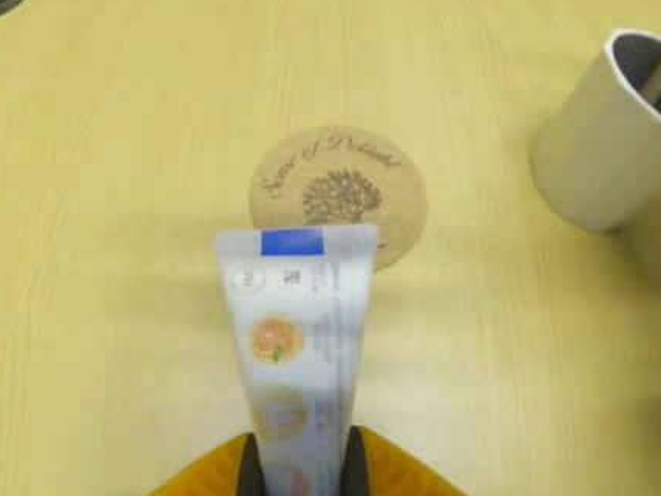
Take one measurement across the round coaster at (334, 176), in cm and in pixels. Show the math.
Real span ~ 12.2 cm
Edge pixels: (262, 162), (426, 217)
Span in the image = sqrt((426 - 262)**2 + (217 - 162)**2) = 173 px
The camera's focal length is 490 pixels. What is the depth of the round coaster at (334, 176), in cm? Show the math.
Distance from the camera = focal length * real span / span in the image = 490 * 12.2 / 173 = 34.6 cm
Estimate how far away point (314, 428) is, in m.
0.112
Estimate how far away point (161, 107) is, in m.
0.367
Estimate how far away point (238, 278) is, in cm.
11.1
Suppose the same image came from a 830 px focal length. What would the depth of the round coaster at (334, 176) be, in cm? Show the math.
Distance from the camera = focal length * real span / span in the image = 830 * 12.2 / 173 = 58.5 cm
